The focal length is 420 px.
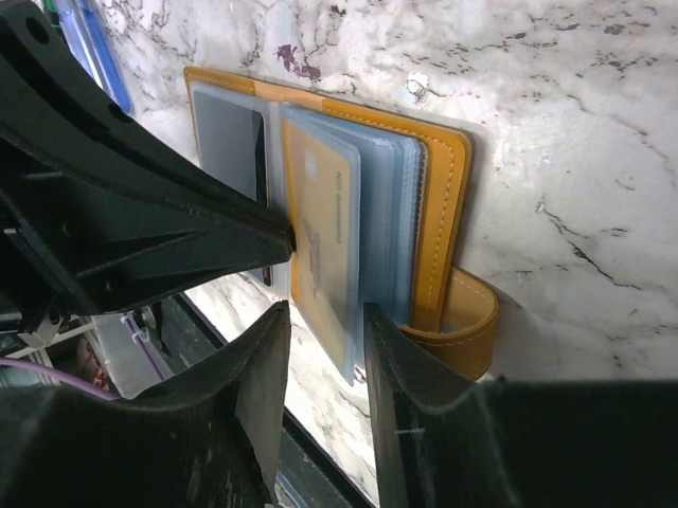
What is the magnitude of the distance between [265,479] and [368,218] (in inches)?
3.06

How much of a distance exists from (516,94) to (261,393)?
3.72 inches

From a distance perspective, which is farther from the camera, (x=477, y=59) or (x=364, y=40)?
(x=364, y=40)

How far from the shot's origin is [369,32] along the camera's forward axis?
0.125 m

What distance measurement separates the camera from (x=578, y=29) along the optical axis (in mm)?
87

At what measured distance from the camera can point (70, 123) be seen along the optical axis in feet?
0.420

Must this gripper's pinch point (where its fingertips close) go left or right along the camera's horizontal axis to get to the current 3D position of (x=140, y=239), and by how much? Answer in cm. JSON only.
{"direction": "left", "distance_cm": 7.0}

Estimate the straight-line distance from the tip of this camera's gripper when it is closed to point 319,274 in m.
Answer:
0.018

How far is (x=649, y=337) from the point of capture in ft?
0.320

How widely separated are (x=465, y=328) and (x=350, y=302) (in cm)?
4.0

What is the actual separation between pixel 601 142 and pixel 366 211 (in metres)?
0.064

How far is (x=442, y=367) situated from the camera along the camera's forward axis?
0.282 feet

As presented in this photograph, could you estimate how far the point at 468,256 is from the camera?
0.417 feet

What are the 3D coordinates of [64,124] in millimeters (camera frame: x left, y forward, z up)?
(85, 126, 41)

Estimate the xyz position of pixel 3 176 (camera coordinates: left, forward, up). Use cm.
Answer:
(9.9, 12.0, 2.4)

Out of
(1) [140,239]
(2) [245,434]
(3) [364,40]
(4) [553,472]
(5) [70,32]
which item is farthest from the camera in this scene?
(5) [70,32]

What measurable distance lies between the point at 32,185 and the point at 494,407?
0.495 ft

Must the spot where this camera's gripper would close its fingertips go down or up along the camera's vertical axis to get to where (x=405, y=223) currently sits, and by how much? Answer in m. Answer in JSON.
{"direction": "up", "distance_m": 0.030}

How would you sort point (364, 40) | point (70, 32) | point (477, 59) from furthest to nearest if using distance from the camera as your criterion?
point (70, 32) > point (364, 40) > point (477, 59)

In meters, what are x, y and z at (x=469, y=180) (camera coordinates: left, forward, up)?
(-0.036, 0.118, 0.022)

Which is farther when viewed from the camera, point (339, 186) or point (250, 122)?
point (250, 122)

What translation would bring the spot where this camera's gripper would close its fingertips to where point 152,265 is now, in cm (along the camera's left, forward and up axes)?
(7.1, 1.7, 1.6)

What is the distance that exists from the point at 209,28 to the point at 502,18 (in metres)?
0.140

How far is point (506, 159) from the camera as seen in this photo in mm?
108

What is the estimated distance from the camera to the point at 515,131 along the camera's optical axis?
104 millimetres

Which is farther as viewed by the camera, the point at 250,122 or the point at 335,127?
the point at 250,122

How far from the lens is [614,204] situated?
0.093 meters
